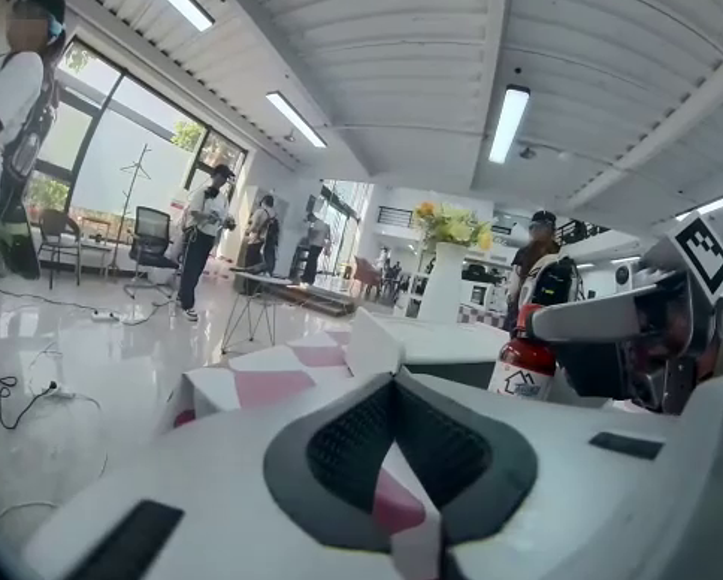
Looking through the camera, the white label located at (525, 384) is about 13 centimeters away.
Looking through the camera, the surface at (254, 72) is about 201 centimeters away.
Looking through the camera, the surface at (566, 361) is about 12 centimeters away.
